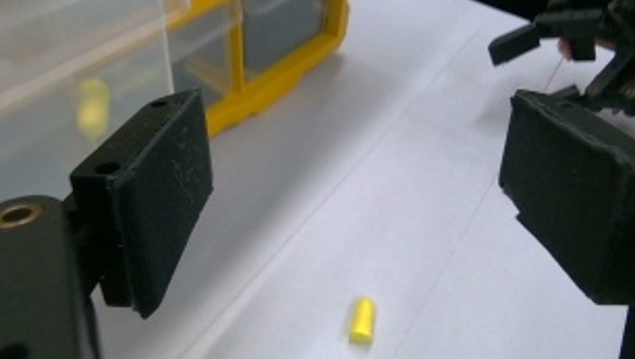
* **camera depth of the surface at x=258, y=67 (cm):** 35.4
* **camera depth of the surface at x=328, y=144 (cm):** 35.5
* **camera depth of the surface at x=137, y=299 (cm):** 8.3
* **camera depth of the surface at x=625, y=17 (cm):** 31.5
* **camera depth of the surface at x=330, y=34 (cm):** 41.3
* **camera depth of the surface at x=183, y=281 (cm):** 27.0
